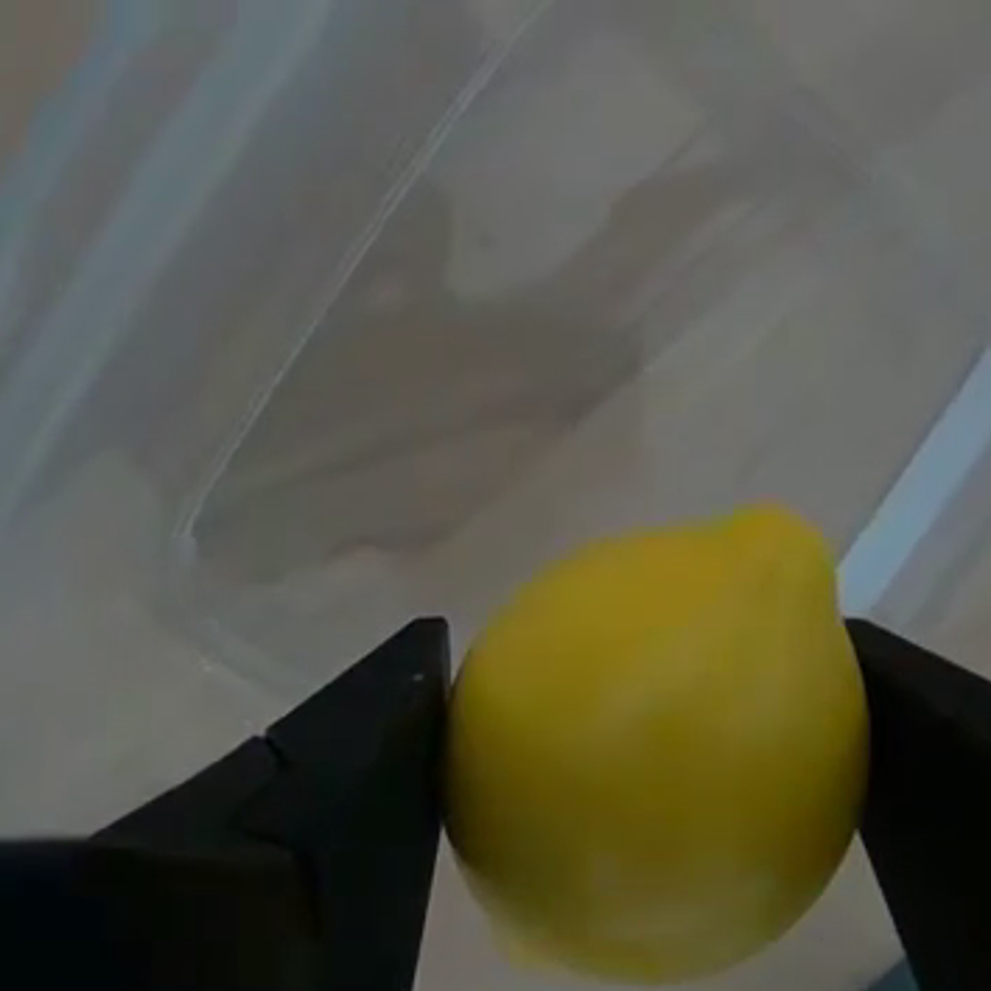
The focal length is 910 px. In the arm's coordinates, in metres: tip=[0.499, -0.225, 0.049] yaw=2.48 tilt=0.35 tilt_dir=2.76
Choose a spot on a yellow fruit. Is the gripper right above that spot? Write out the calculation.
Yellow fruit: pixel (659, 743)
Where the gripper would land: (644, 670)
Gap right in the image ≈ -0.010 m
Gap up in the image ≈ 0.005 m (measured in the arm's xy plane; from this camera angle, the point appears below the landing spot)
Image right, in the arm's axes = (cos(yaw), sin(yaw)) = (cos(2.48), sin(2.48)) = (-0.789, 0.614)
Image up, in the arm's axes = (-sin(yaw), cos(yaw)) = (-0.614, -0.789)
Move = gap right × image right + gap up × image up = -0.010 × (-0.789, 0.614) + 0.005 × (-0.614, -0.789) = (0.005, -0.010) m
Target = tip + move = (0.499, -0.225) + (0.005, -0.010) = (0.504, -0.235) m
Length of the move = √(0.005² + (-0.010)²) = 0.011 m
Lined up (within 0.02 m)? 0.011 < 0.02, so yes
